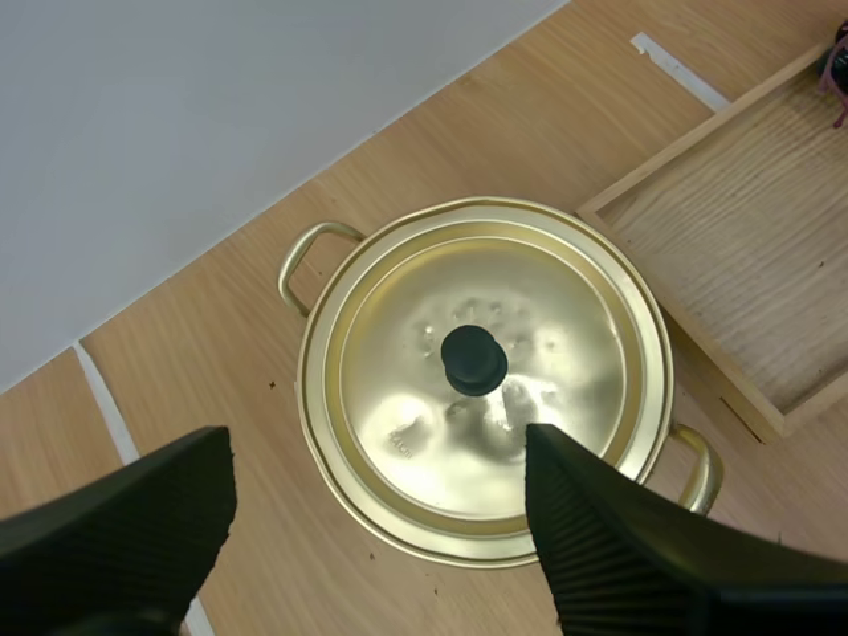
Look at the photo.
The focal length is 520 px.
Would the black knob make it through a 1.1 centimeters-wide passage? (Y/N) N
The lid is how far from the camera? ~23.4 centimeters
